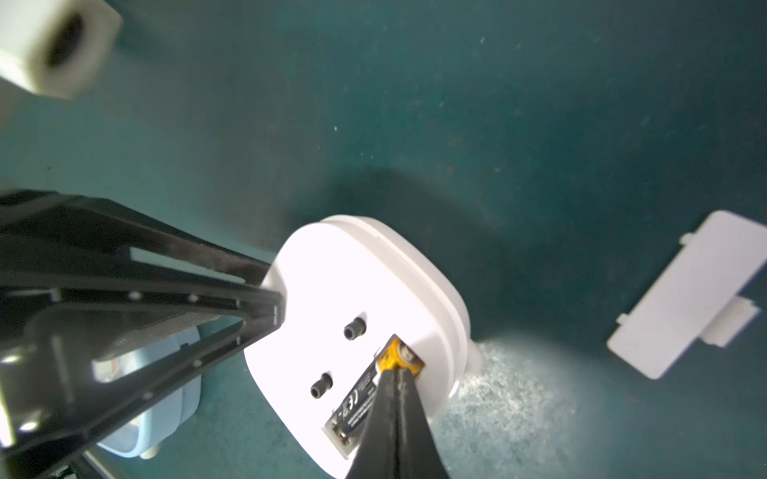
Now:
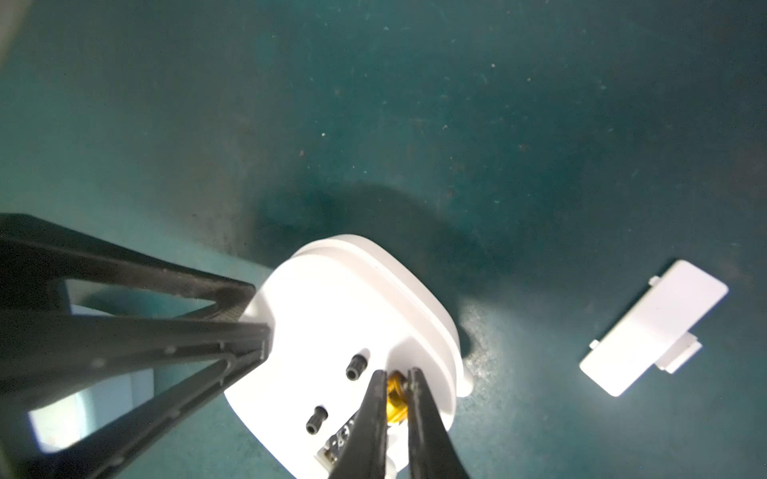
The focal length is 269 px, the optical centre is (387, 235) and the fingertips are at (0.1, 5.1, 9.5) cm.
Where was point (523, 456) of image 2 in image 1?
[552, 457]
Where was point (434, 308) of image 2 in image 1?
[436, 278]
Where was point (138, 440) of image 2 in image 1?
[164, 379]
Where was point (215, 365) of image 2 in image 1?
[234, 326]
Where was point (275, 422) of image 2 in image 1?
[287, 389]
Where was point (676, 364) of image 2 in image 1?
[727, 335]
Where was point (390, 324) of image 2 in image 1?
[390, 290]
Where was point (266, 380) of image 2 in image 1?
[280, 347]
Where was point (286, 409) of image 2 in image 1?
[296, 373]
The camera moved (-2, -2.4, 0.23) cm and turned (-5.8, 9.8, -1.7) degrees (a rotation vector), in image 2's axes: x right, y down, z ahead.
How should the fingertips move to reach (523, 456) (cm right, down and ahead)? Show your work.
Same point in image 1: (552, 457)
Lens distortion: small
Without the rotation = (552, 457) rotated by (5.8, -9.8, 1.7) degrees = (480, 403)
Parallax in y = 403 - 456 = -53 px
Pixels from centre = 403 - 235 = 168 px
Depth = (focal length * move down - pixels from centre * move ahead) / parallax = (269 * (-2.4) - 168 * 0.23) / (-53) = (-645.6 - 38.64) / (-53) = -684.24 / (-53) = 12.9 cm
Right of the camera: about 6.5 cm
Down from the camera: about 9.9 cm
Offset = (right, down, depth) - fingertips = (6.5, 9.9, 12.9) - (0.1, 5.1, 9.5) = (6.4, 4.8, 3.4) cm
Would closing now pinch that exact spot? no
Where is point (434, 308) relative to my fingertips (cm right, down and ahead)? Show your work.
Same point in image 1: (436, 278)
Lens distortion: small
Without the rotation = (436, 278) rotated by (5.8, -9.8, 1.7) degrees = (388, 251)
Parallax in y = 251 - 308 = -57 px
Pixels from centre = 251 - 235 = 16 px
Depth = (focal length * move down - pixels from centre * move ahead) / parallax = (269 * (-2.4) - 16 * 0.23) / (-57) = (-645.6 - 3.68) / (-57) = -649.28 / (-57) = 11.4 cm
Right of the camera: about 2.0 cm
Down from the camera: about 2.9 cm
Offset = (right, down, depth) - fingertips = (2.0, 2.9, 11.4) - (0.1, 5.1, 9.5) = (1.9, -2.2, 1.9) cm
Would closing now pinch that exact spot? no
